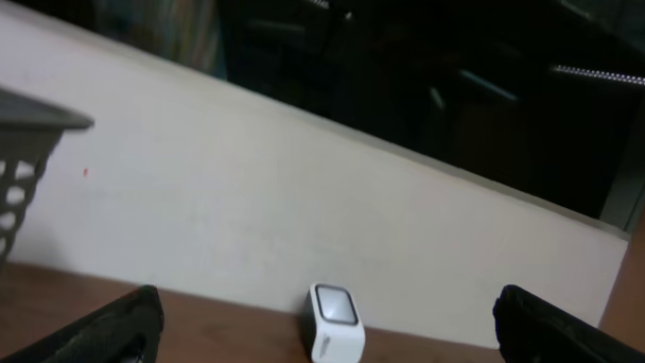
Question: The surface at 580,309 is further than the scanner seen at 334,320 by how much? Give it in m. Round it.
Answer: 0.31 metres.

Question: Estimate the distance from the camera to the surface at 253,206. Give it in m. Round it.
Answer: 0.62 metres.

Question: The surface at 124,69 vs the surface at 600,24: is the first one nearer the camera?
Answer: Yep.

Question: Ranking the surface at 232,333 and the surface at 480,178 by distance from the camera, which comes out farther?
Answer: The surface at 480,178.

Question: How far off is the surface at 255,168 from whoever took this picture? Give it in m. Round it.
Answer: 0.62 metres.

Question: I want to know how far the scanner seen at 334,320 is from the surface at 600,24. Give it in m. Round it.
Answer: 0.94 metres.

